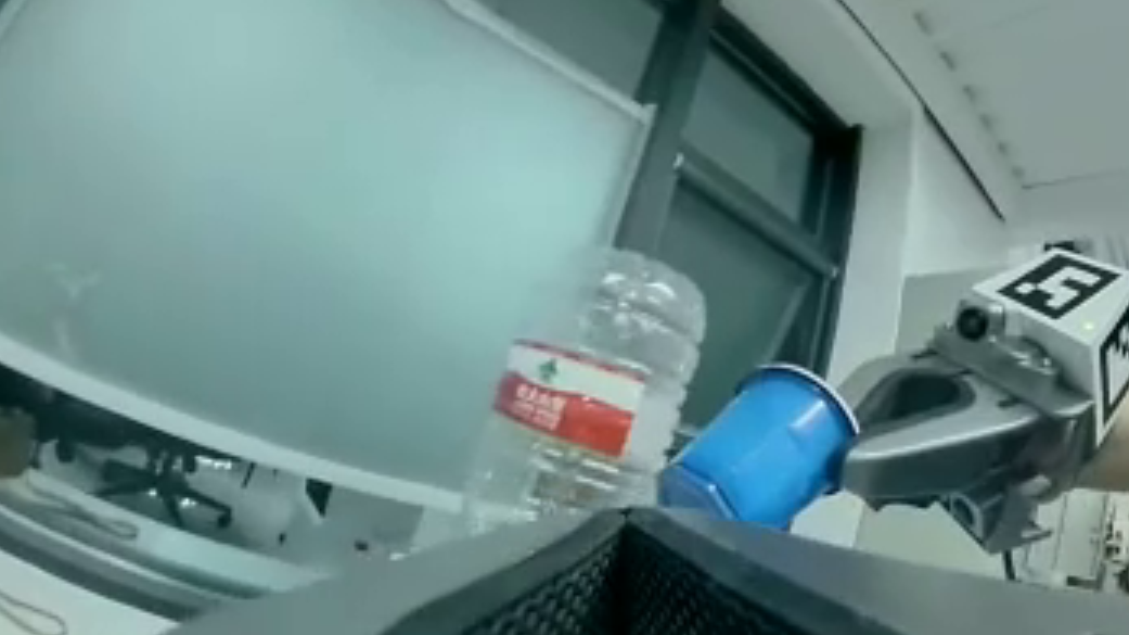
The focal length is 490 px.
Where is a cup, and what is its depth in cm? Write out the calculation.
Location: (762, 441)
Endpoints: (715, 417), (809, 503)
Apparent size = √((809 - 715)² + (503 - 417)²) = 127 px
True size ≈ 5.5 cm
Depth = focal length × true size / apparent size = 490 × 5.5 / 127 = 21.2 cm
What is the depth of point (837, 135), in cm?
208.2
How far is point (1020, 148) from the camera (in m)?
2.105
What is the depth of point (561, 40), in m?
1.468
